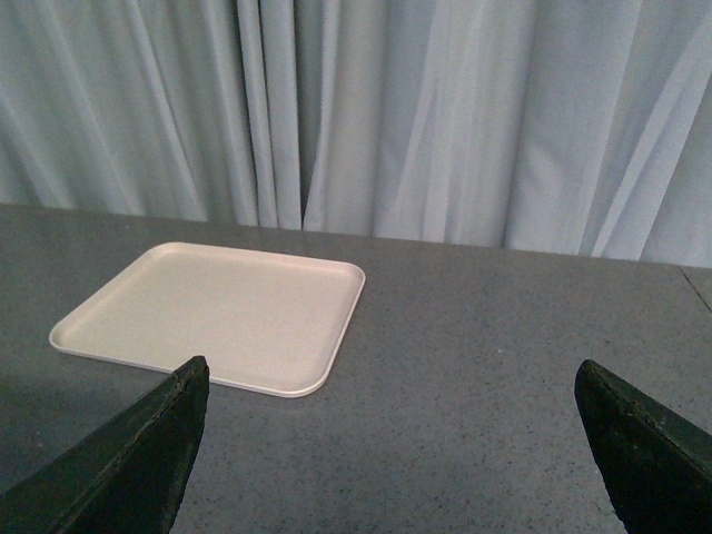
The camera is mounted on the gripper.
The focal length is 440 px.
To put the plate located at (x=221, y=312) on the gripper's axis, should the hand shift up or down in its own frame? down
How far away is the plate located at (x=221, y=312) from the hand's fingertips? 450 millimetres
